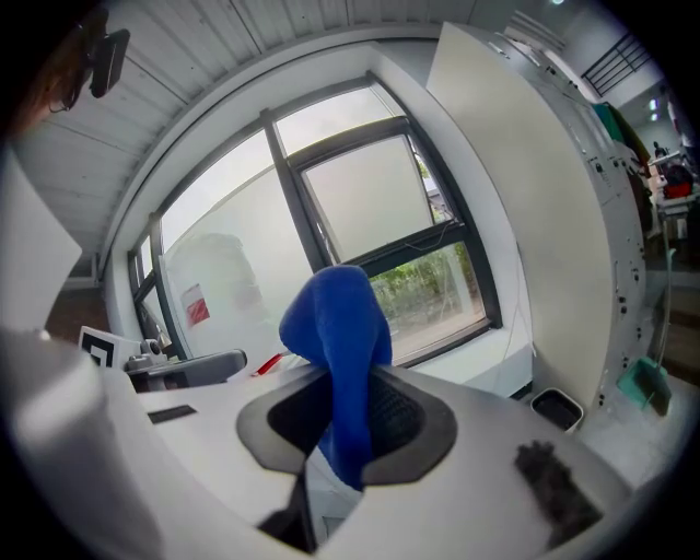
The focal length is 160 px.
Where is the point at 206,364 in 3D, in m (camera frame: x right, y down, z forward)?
(-0.164, 0.095, 0.138)

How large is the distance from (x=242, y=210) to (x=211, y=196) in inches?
16.41

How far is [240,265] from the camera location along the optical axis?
1.589ft

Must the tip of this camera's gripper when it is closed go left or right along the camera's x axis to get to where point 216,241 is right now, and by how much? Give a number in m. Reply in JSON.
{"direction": "left", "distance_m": 0.425}

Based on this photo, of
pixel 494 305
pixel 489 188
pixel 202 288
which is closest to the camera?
pixel 202 288

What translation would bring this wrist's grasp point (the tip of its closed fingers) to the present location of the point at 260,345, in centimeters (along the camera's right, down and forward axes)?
(-28.1, 15.1, 35.8)

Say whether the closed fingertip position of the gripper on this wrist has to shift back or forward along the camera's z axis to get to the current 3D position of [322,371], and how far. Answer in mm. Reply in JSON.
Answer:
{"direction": "back", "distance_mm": 22}

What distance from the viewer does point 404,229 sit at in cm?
110.8

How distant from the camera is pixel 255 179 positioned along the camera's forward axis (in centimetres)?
100.8

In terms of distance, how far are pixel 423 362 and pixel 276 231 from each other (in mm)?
1275

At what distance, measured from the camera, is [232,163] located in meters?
1.01

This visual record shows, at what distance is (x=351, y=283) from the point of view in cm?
10.5

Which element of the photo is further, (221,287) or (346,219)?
(346,219)

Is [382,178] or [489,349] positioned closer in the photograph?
[489,349]

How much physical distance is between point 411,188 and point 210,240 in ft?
3.93

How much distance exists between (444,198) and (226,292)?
116.8 centimetres

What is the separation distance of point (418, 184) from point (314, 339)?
4.222 feet

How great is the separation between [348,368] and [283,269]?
3.461 feet

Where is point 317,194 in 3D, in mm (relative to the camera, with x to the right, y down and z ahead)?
(-238, -605, 1064)

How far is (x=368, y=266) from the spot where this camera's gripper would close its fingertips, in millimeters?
825

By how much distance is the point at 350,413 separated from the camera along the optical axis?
8.0 cm

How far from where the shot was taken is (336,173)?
3.373 ft

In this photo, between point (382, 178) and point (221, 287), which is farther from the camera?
point (382, 178)

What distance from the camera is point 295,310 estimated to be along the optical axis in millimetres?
111

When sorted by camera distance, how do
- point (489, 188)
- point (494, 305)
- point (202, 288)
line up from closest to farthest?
point (202, 288) < point (489, 188) < point (494, 305)

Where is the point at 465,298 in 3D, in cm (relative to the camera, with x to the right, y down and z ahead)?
(85.7, 13.2, 110.0)

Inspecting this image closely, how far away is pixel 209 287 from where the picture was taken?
388 mm
